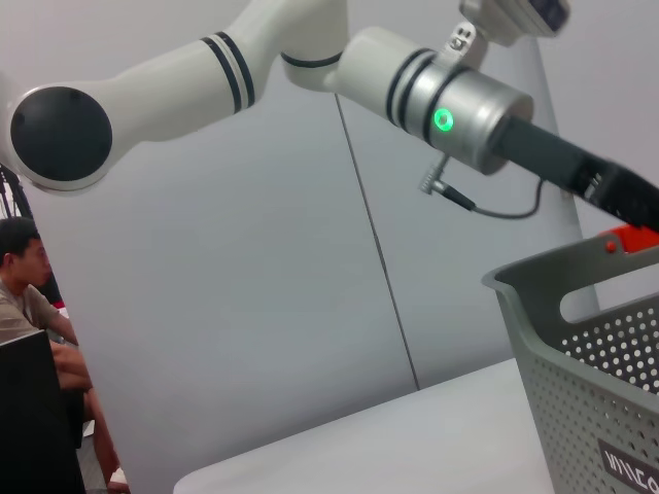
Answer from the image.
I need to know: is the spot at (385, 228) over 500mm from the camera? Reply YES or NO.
YES
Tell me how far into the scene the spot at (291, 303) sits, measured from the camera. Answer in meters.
About 0.810m
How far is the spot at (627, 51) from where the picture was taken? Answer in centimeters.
About 67.6cm
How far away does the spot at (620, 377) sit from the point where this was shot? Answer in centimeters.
About 51.8cm
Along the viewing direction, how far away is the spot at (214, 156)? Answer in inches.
About 30.4in
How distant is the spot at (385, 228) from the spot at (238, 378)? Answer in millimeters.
About 272mm
